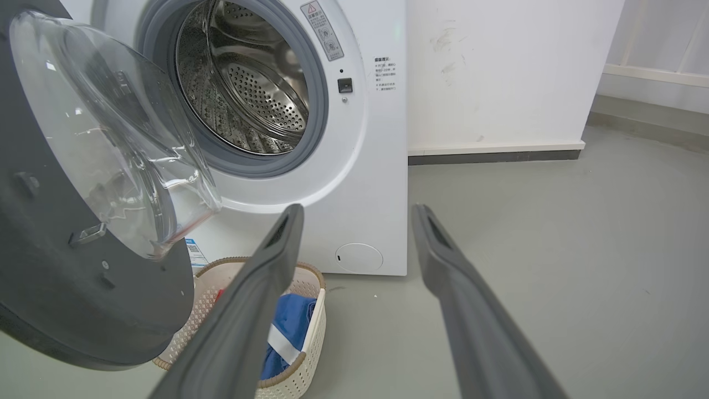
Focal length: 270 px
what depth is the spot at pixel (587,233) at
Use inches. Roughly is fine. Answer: 29 inches
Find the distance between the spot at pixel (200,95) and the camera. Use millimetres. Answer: 739 millimetres
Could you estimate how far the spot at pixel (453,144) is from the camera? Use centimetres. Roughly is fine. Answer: 106 centimetres
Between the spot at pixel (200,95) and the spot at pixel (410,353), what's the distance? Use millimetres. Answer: 821 millimetres
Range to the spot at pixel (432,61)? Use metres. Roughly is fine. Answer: 0.90 metres
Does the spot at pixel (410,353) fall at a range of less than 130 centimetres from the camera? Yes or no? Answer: yes
